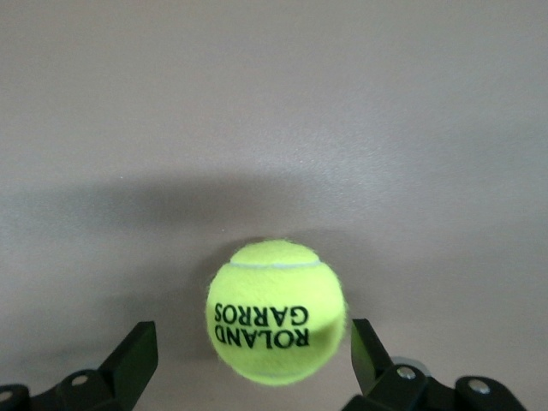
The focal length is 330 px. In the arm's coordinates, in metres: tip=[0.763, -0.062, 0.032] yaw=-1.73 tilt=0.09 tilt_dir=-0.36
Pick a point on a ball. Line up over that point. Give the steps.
Ball: at (276, 312)
Going straight down, the gripper lands at: (254, 327)
Offset right in the picture ≈ 0.010 m
Offset up in the picture ≈ 0.015 m
Picture right, in the arm's axes = (cos(yaw), sin(yaw)) = (cos(-1.73), sin(-1.73)) = (-0.159, -0.987)
Picture up, in the arm's axes = (-sin(yaw), cos(yaw)) = (0.987, -0.159)
Move = offset right * picture right + offset up * picture up = 0.010 * (-0.159, -0.987) + 0.015 * (0.987, -0.159) = (0.013, -0.012) m
Goal = tip + move = (0.763, -0.062) + (0.013, -0.012) = (0.776, -0.074) m
Length of the move = sqrt(0.013^2 + (-0.012)^2) = 0.018 m
Lined up before the move (within 0.02 m)? 0.018 < 0.02, so yes
